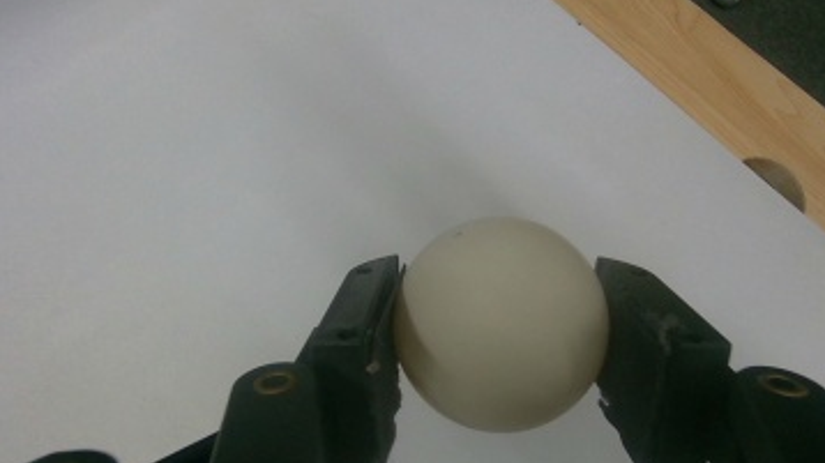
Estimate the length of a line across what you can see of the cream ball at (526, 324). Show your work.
Actual size ≈ 3.7 cm
Opposite edges: (397, 324), (607, 324)
Size in the image = 607 - 397 = 210 px
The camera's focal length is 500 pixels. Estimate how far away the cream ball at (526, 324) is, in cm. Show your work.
Distance = focal length × actual size / size in the image = 500 × 3.7 / 210 = 8.8 cm
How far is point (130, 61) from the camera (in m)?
0.258
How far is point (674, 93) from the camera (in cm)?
31.8
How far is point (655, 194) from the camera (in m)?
0.274
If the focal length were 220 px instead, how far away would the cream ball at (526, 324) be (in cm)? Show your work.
Distance = focal length × actual size / size in the image = 220 × 3.7 / 210 = 3.9 cm
